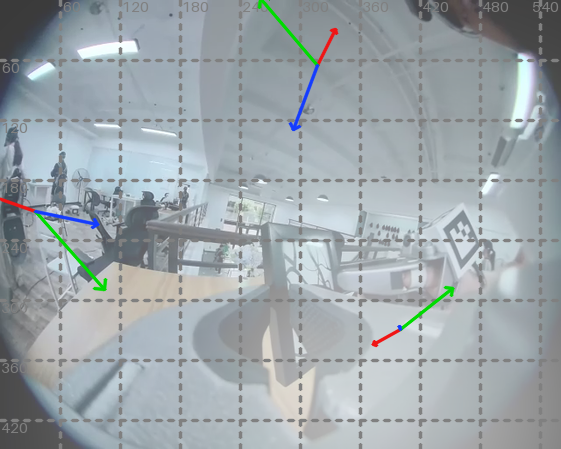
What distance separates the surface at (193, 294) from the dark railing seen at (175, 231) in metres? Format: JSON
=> {"value_m": 0.39}
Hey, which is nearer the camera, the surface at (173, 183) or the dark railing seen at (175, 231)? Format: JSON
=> {"value": "dark railing seen at (175, 231)"}
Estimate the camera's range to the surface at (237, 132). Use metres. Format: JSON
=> {"value_m": 3.72}
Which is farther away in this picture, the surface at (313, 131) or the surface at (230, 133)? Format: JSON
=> {"value": "surface at (230, 133)"}
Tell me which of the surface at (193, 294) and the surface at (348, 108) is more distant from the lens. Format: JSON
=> {"value": "surface at (348, 108)"}
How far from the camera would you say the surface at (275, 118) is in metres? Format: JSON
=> {"value_m": 2.96}
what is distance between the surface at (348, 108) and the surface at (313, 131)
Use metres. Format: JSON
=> {"value_m": 1.28}
